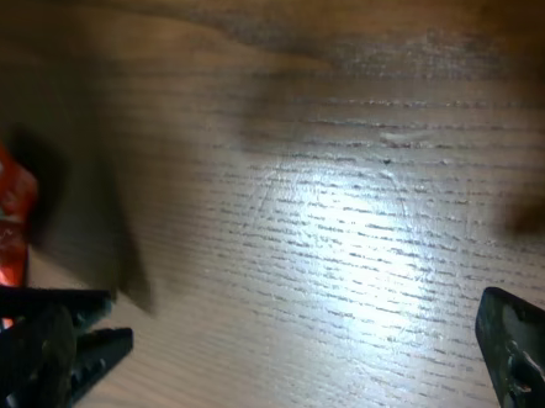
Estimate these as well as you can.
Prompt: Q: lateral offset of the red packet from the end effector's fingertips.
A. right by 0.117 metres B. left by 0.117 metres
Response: B

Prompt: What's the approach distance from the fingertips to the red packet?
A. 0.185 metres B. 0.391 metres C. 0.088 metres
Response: C

